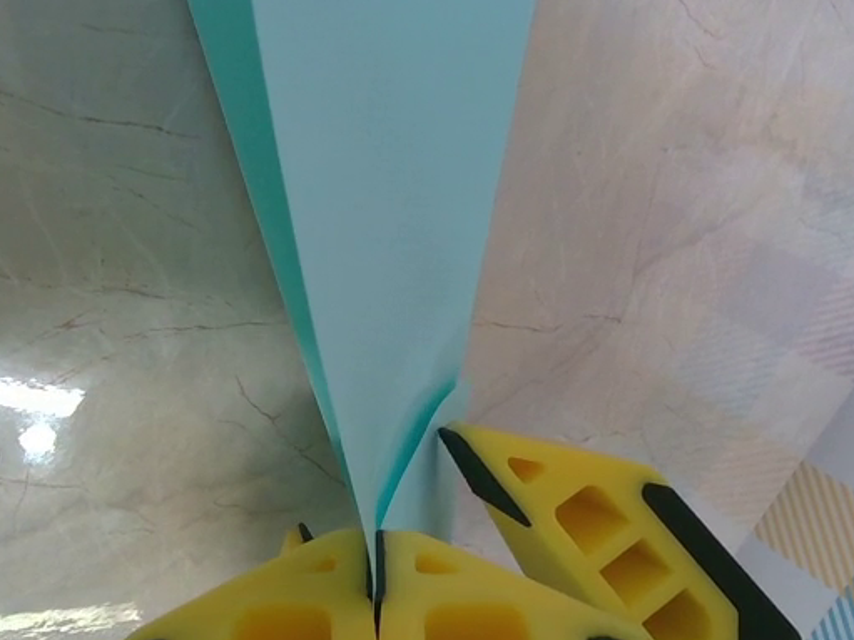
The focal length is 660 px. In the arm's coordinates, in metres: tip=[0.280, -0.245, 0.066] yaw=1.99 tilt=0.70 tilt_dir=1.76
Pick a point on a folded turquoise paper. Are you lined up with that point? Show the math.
Folded turquoise paper: at (381, 167)
Where the gripper would land if lowered vertically: (211, 394)
Gap right in the image ≈ 0.039 m
Gap up in the image ≈ 0.036 m
Image right, in the arm's axes = (cos(yaw), sin(yaw)) = (cos(1.99), sin(1.99)) = (-0.407, 0.913)
Image up, in the arm's axes = (-sin(yaw), cos(yaw)) = (-0.913, -0.407)
Move = gap right × image right + gap up × image up = 0.039 × (-0.407, 0.913) + 0.036 × (-0.913, -0.407) = (-0.049, 0.021) m
Target = tip + move = (0.280, -0.245) + (-0.049, 0.021) = (0.231, -0.224) m
Length of the move = √((-0.049)² + 0.021²) = 0.053 m
Lined up (within 0.02 m)? 0.053 ≥ 0.02, so no
